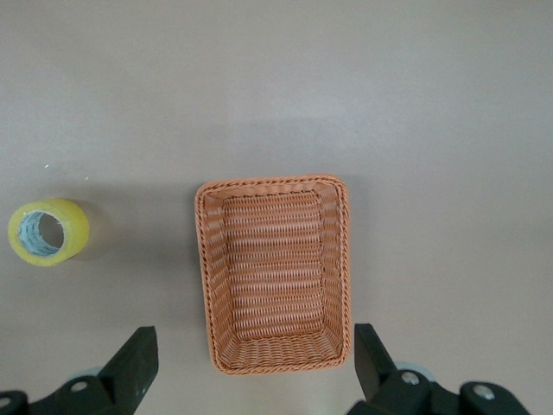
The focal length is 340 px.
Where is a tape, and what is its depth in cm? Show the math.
Location: (28, 242)
Edges: (42, 200), (55, 264)
Apparent span = sqrt((55 - 42)^2 + (264 - 200)^2) = 65 px
Actual span: about 10.8 cm
Distance from the camera = focal length * actual span / apparent span = 340 * 10.8 / 65 = 56.5 cm
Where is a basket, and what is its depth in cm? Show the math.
Location: (273, 233)
Edges: (269, 178), (283, 371)
Apparent span = sqrt((283 - 269)^2 + (371 - 178)^2) = 194 px
Actual span: about 33.7 cm
Distance from the camera = focal length * actual span / apparent span = 340 * 33.7 / 194 = 59.1 cm
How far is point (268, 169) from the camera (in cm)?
58.4
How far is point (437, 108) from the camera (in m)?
0.572
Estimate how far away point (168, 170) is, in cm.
58.1
